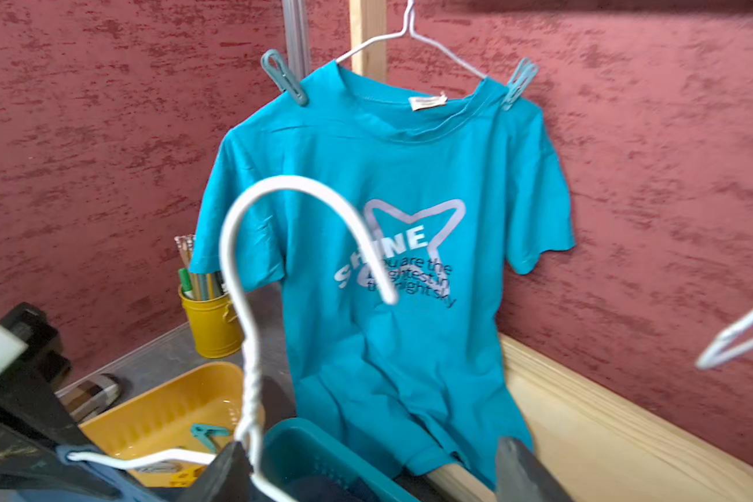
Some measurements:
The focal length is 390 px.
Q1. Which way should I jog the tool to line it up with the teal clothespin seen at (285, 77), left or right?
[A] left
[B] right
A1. A

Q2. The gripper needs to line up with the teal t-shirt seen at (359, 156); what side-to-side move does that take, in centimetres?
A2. 1.2 cm left

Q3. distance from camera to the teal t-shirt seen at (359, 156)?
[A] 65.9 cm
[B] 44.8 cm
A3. B

